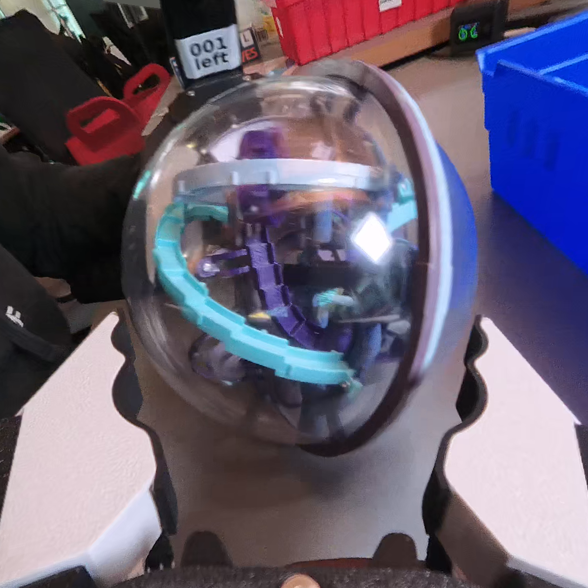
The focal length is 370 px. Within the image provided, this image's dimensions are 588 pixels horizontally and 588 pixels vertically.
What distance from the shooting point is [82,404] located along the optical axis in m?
0.084

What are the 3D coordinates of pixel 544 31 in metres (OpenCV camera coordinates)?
(0.173, -0.175, 0.278)

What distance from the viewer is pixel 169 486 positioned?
7.4 cm

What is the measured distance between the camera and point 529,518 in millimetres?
58

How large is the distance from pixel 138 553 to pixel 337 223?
10.1 cm

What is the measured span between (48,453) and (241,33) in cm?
108.5

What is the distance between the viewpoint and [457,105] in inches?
19.66

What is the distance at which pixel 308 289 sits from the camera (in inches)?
4.95

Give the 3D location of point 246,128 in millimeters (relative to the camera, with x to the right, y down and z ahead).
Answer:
(-17, -57, 143)

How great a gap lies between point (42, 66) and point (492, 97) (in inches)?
54.61

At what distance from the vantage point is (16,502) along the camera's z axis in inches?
2.45

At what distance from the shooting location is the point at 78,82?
1.323 meters

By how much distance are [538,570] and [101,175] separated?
0.446m

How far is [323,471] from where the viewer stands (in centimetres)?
18.4

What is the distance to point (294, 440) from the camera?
0.426ft

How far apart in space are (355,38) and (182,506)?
0.820 meters

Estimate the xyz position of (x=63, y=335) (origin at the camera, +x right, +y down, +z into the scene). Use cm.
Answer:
(-20.0, 4.0, 32.9)
